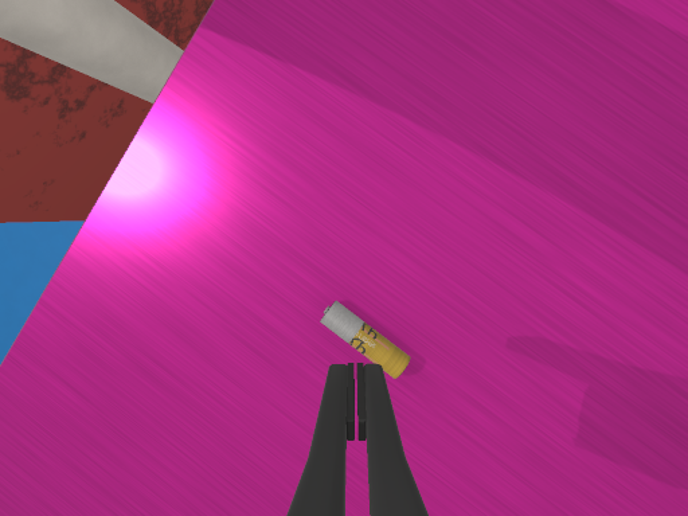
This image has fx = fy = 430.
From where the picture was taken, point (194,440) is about 26 centimetres away.
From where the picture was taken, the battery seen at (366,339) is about 22 centimetres away.
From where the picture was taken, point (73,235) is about 129 centimetres away.
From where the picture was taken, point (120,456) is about 27 centimetres away.
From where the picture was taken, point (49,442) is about 27 centimetres away.
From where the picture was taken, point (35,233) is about 130 centimetres away.
